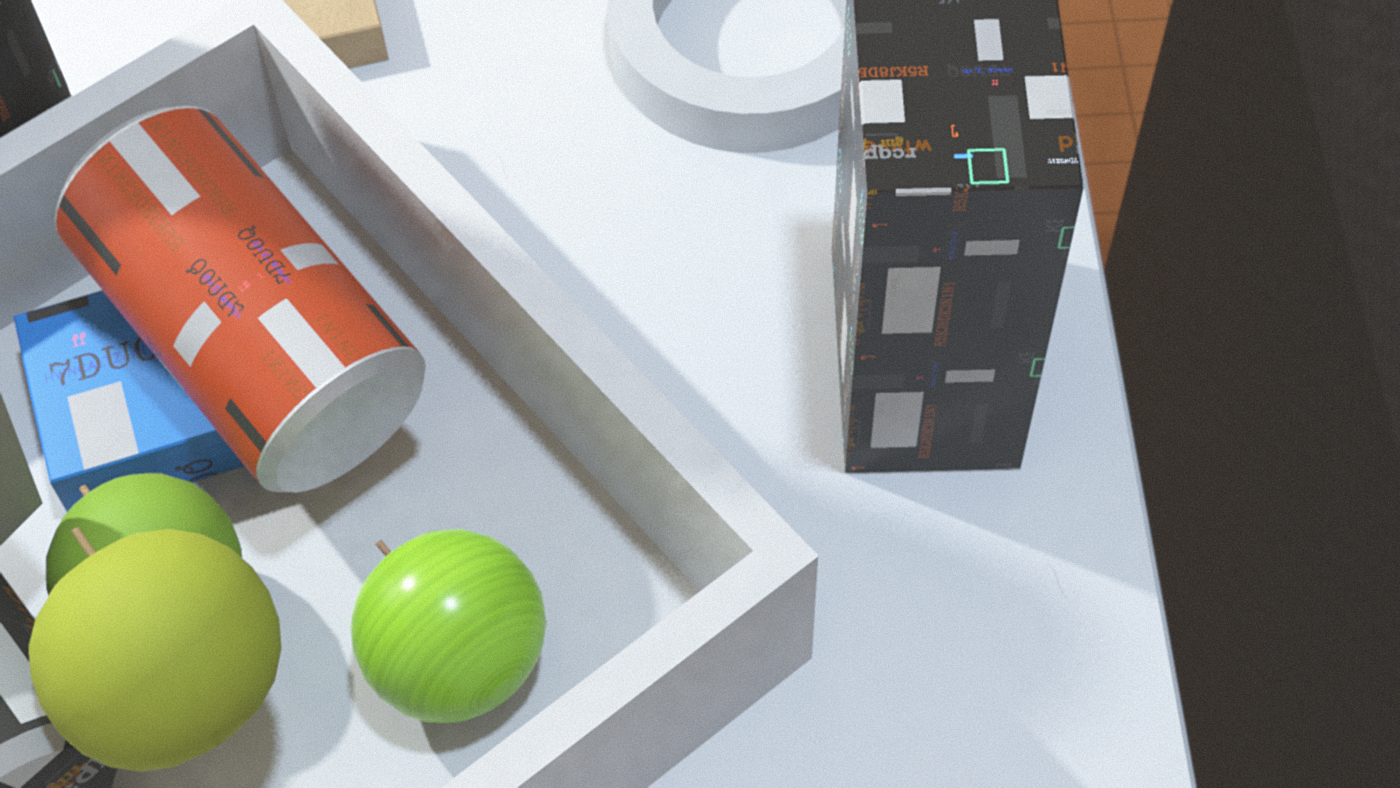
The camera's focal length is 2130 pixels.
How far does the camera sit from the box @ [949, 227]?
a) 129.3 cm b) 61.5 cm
b
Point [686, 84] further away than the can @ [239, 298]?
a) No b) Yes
b
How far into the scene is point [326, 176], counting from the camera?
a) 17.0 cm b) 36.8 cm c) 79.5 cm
c
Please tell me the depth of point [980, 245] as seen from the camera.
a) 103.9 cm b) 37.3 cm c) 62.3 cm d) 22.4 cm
c
